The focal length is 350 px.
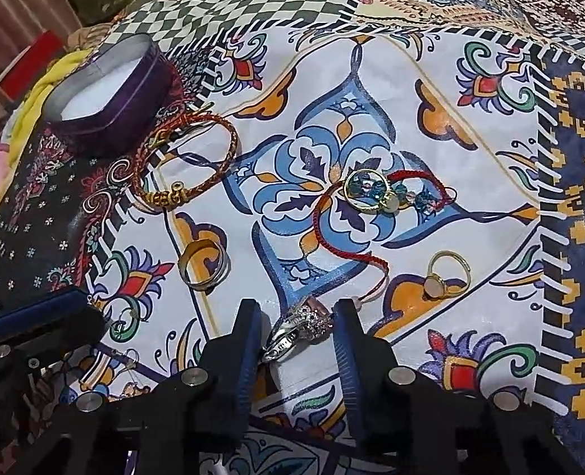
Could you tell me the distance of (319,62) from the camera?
0.165 m

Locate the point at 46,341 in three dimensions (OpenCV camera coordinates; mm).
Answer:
(-97, 42, 108)

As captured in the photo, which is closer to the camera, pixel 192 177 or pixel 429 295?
pixel 429 295

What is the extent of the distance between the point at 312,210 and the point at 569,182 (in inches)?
4.68

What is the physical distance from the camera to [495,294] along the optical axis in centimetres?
11.2

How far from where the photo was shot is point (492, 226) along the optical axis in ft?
0.413

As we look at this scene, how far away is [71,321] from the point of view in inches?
4.73

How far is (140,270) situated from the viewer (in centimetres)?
14.7

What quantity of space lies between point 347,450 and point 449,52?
184mm

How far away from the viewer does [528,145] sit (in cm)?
13.2

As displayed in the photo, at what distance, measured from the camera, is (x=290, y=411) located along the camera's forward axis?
0.355 feet

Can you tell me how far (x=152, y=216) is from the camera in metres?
0.160

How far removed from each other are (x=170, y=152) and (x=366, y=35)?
127 millimetres

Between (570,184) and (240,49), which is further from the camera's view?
(240,49)

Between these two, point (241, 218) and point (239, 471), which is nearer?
point (239, 471)

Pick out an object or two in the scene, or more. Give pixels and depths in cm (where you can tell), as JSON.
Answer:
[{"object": "silver stone-set ring", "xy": [297, 332]}, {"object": "pale stone", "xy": [449, 273], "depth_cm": 12.3}, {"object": "gold band ring", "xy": [205, 265]}]

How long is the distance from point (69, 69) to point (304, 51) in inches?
16.06

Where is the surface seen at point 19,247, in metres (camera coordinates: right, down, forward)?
(-0.169, 0.008, 0.166)
